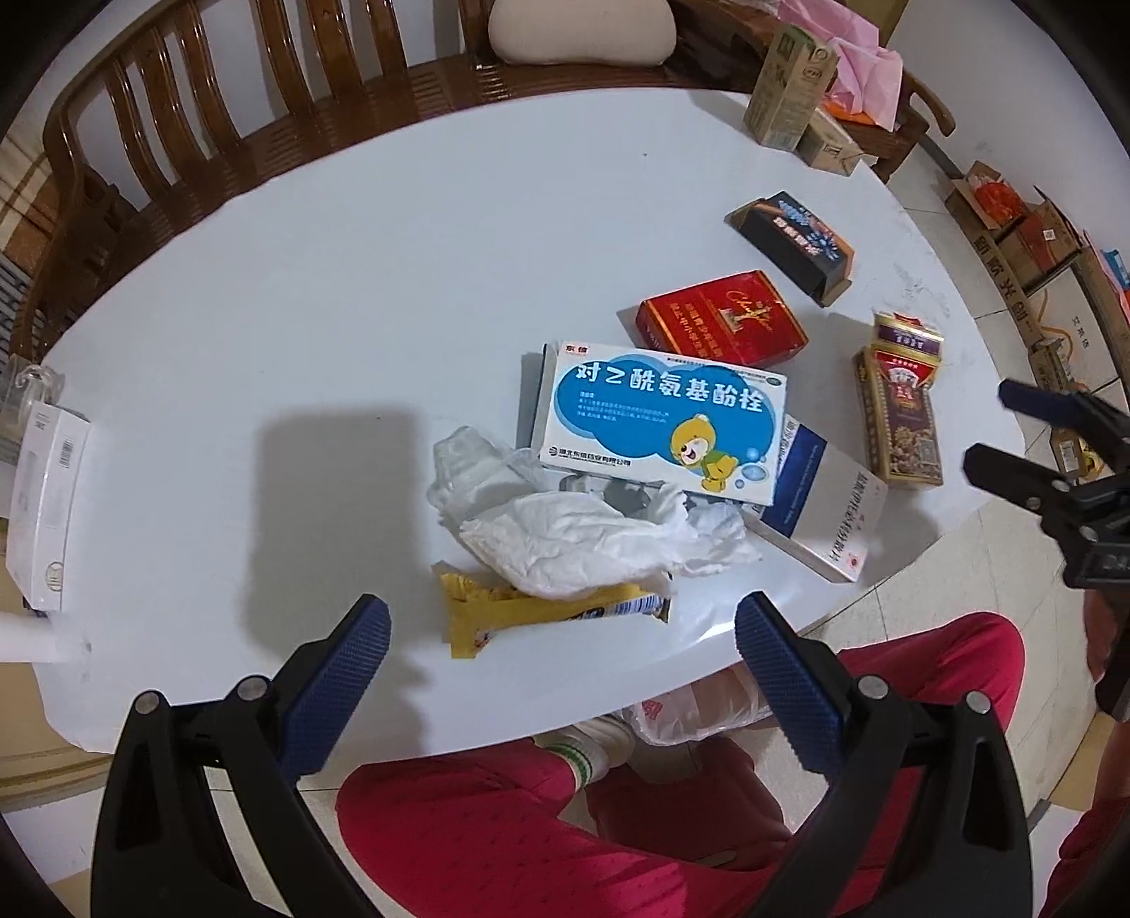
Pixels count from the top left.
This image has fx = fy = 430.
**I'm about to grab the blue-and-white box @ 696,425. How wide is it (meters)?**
0.059 meters.

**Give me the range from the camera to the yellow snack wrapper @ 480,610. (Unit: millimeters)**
168 millimeters.

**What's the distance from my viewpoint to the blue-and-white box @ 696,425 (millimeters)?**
181 millimeters.

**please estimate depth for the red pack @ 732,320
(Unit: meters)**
0.211 meters.

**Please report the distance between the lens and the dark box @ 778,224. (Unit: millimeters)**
227 millimeters.

